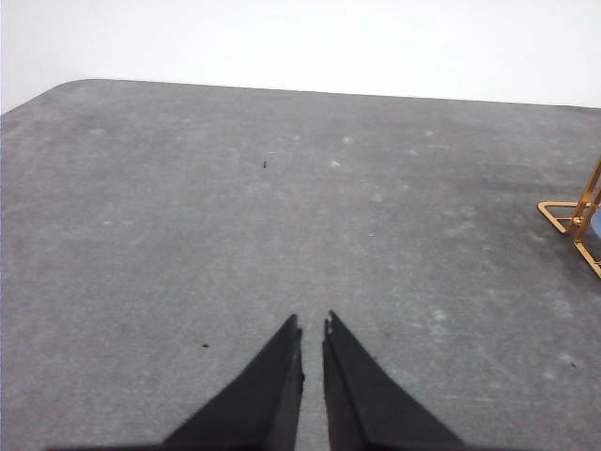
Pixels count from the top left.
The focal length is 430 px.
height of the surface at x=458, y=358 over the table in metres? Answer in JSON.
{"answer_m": 0.000}
